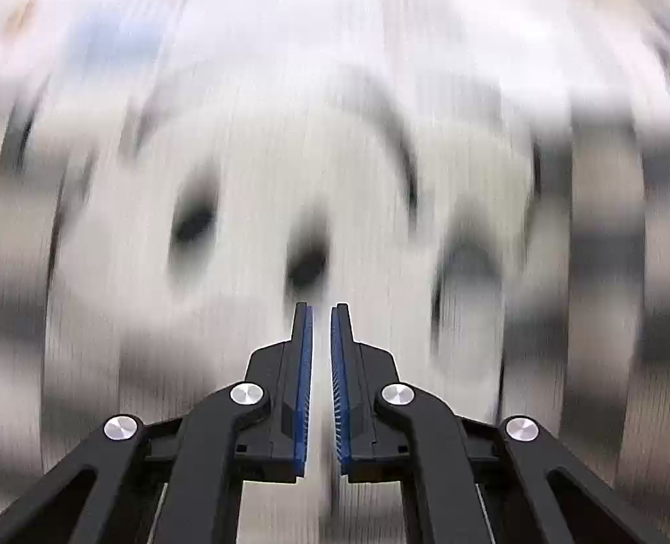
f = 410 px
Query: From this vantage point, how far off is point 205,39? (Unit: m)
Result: 0.25
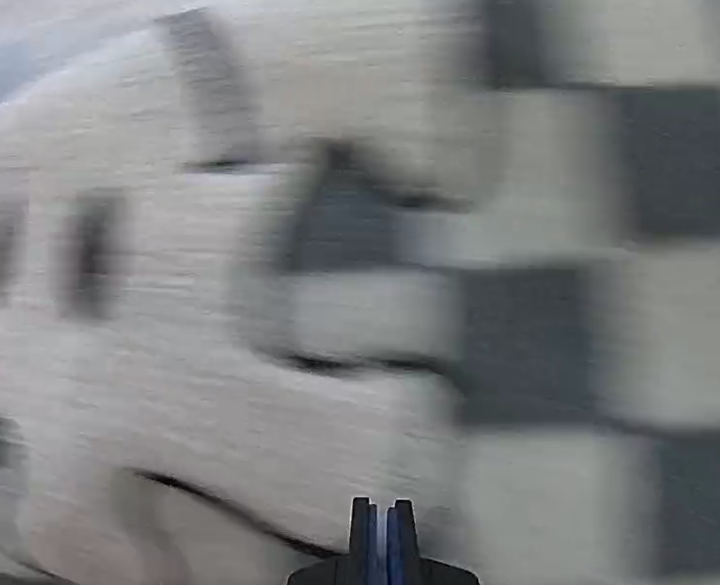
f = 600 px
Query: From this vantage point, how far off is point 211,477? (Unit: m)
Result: 0.21
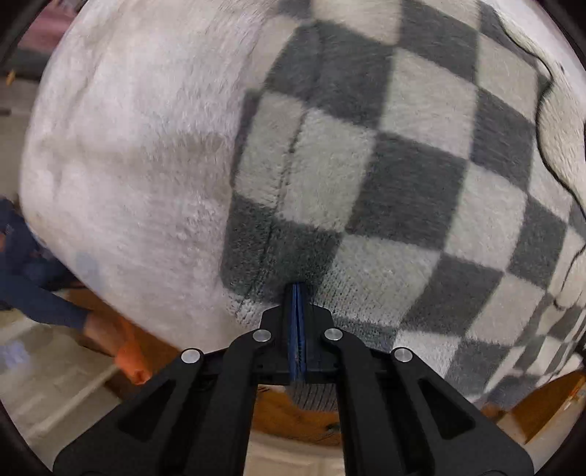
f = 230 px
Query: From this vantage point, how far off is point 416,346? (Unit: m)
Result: 0.12
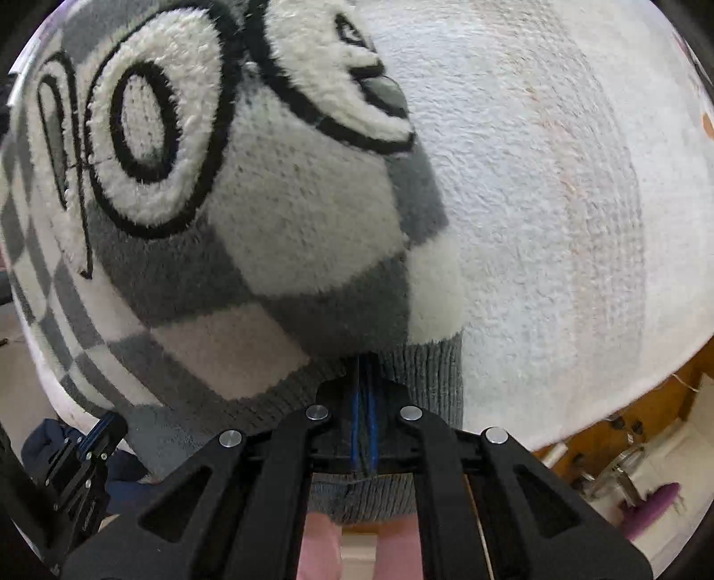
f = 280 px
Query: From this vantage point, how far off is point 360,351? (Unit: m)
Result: 0.11
